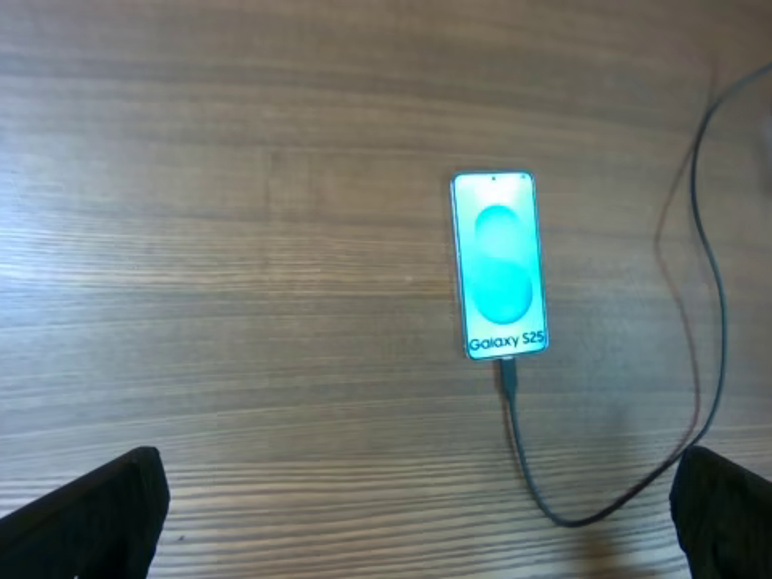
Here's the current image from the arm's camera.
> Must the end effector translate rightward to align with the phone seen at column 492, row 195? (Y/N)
Y
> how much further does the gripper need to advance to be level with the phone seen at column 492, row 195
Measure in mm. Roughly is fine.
336 millimetres forward.
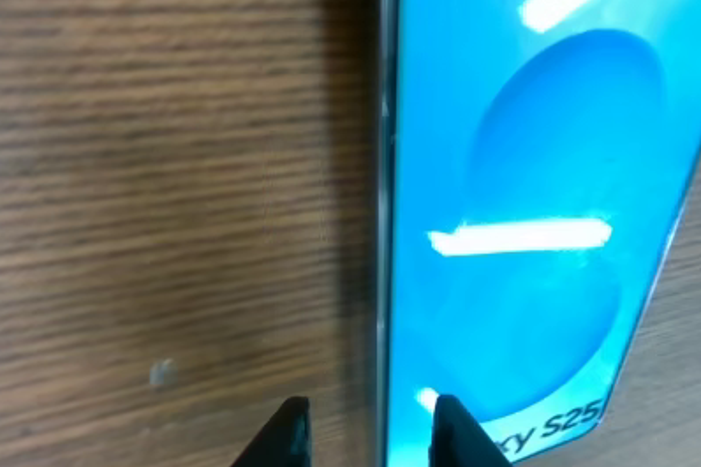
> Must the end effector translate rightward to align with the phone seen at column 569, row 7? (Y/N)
Y
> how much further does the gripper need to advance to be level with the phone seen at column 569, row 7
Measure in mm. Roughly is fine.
18 millimetres forward.
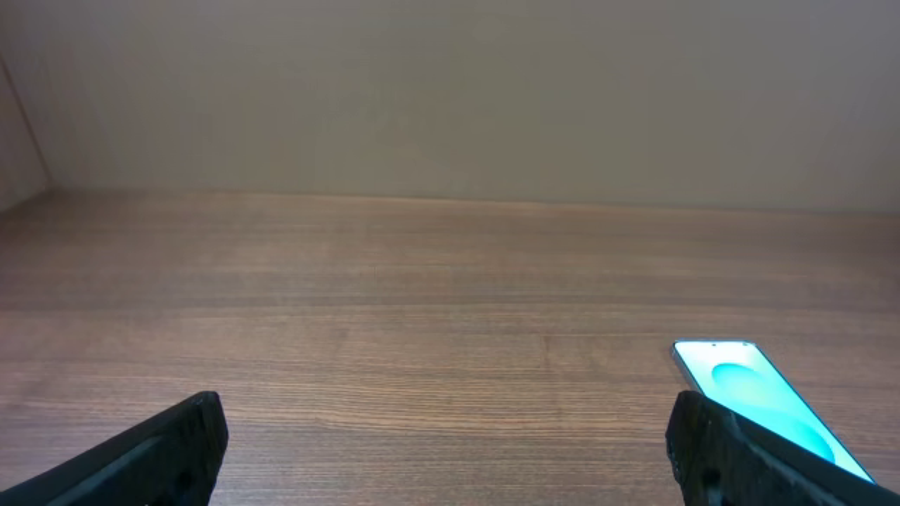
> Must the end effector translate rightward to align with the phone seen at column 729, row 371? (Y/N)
Y
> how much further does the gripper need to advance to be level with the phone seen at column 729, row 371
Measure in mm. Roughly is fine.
204 millimetres forward.
